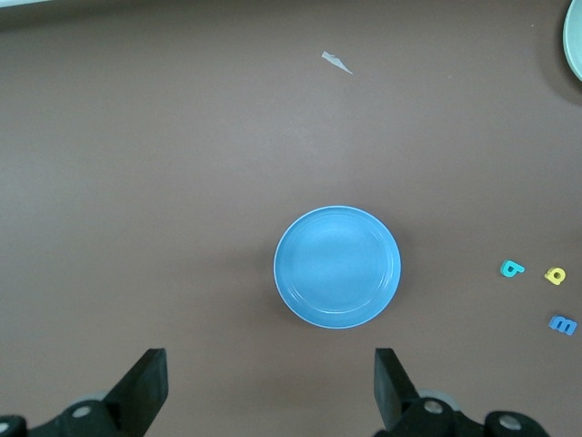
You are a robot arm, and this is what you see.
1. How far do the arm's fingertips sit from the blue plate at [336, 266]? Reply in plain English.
The gap is 41.3 cm.
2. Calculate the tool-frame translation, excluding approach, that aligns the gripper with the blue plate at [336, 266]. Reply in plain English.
It's 7.9 cm to the right and 4.4 cm down in the gripper's frame.
